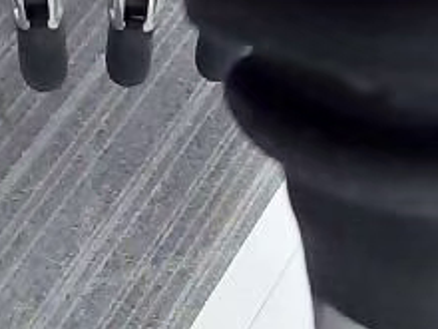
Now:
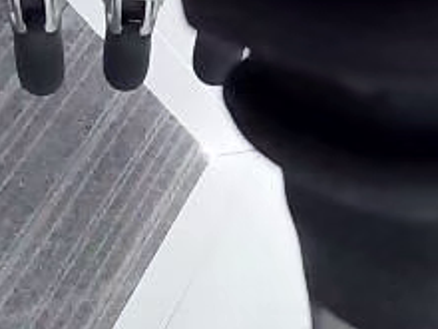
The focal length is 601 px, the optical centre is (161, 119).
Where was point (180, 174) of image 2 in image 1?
hidden
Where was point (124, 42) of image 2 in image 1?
on the gripper
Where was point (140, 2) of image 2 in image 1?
on the gripper
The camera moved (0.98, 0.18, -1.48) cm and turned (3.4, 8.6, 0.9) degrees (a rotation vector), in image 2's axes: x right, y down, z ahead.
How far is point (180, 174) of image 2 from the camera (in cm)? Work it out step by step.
In image 1: hidden, so can't triangulate
Depth ≈ 64.3 cm
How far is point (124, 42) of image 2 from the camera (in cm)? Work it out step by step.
In image 1: it moves with the camera, so can't triangulate
Depth ≈ 17.5 cm
